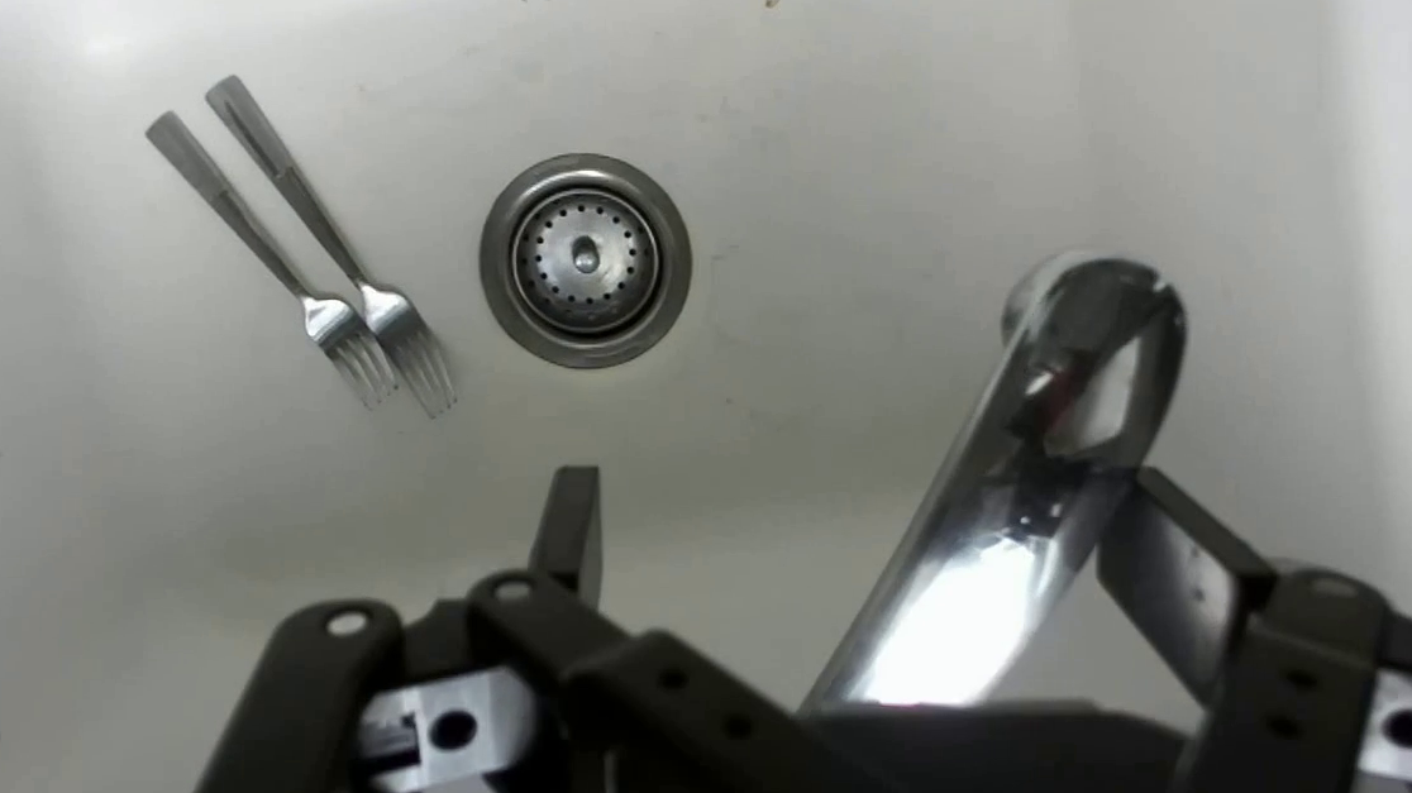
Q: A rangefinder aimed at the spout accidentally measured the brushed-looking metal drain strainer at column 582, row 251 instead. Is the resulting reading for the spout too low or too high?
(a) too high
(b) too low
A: a
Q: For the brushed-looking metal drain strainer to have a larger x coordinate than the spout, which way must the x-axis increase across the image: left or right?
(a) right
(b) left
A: b
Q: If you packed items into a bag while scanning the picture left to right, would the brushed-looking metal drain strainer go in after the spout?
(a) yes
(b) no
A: b
